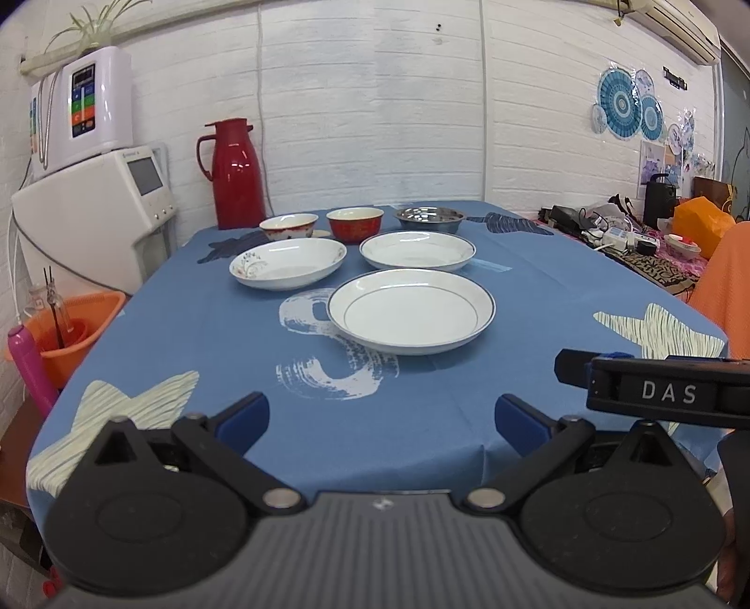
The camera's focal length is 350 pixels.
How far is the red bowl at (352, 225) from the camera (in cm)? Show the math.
Actual size ≈ 9.1 cm
Opposite edges: (331, 227), (380, 224)
Apparent size = √((380 - 331)² + (227 - 224)²) = 49 px
Distance from the camera = focal length · actual size / apparent size = 350 · 9.1 / 49 = 65.0 cm
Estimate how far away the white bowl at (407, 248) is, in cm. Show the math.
Actual size ≈ 17.9 cm
Opposite edges: (359, 248), (475, 252)
Apparent size = √((475 - 359)² + (252 - 248)²) = 116 px
Distance from the camera = focal length · actual size / apparent size = 350 · 17.9 / 116 = 54.0 cm
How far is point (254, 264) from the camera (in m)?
0.54
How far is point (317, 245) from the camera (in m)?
0.57
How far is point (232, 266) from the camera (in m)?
0.49
